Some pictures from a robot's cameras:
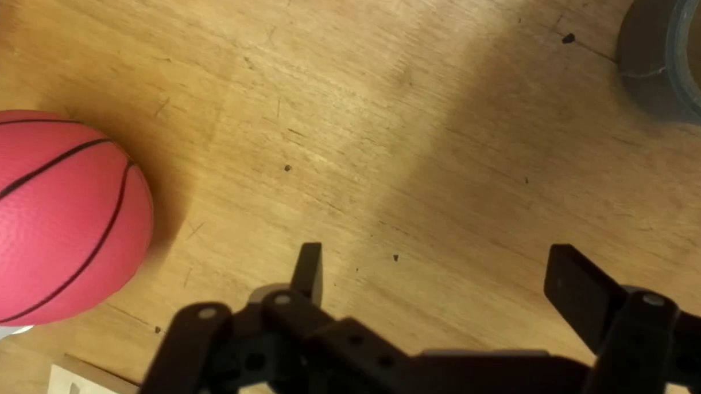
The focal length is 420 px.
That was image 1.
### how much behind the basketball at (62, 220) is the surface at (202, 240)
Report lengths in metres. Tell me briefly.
0.097m farther.

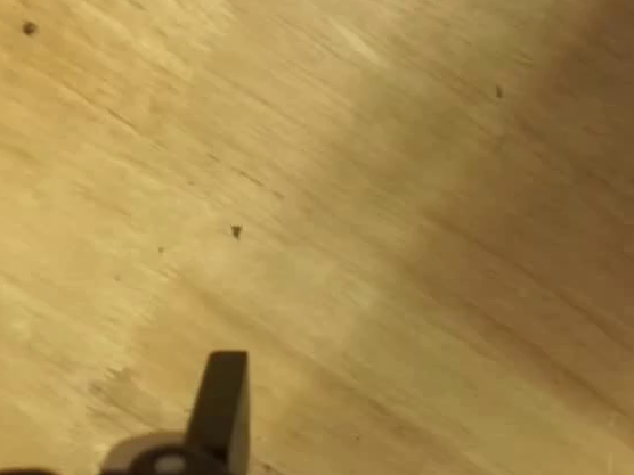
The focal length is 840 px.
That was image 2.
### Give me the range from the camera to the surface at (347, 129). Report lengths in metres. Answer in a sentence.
It's about 0.262m away.

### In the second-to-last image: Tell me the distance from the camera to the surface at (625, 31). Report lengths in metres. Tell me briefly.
Depth: 0.217m.

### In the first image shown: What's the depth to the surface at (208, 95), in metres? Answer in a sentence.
It's about 0.270m away.

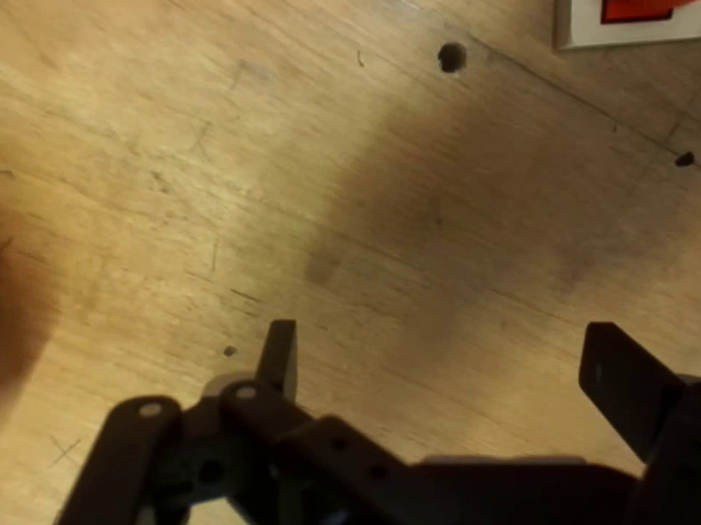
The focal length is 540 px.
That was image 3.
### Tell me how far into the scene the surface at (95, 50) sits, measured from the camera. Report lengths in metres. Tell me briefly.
0.176m from the camera.

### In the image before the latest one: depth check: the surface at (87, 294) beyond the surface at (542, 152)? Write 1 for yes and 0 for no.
1

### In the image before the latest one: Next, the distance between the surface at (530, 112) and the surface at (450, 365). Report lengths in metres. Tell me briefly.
Around 0.088m.

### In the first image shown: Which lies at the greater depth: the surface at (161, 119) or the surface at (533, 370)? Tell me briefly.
The surface at (161, 119).

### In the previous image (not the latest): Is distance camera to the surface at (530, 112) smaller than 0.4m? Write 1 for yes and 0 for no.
1

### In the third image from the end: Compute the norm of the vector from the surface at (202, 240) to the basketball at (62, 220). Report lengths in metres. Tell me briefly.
~0.104m

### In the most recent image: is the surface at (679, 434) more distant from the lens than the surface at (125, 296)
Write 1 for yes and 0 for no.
0

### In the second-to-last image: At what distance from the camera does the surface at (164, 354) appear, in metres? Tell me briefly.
Roughly 0.297m from the viewpoint.

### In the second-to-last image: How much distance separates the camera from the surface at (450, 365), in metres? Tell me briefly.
About 0.281m.

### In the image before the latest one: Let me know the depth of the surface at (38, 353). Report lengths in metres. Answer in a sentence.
It's about 0.306m away.

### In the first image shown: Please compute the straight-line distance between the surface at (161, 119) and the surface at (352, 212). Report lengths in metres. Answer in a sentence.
I'd say 0.141m.

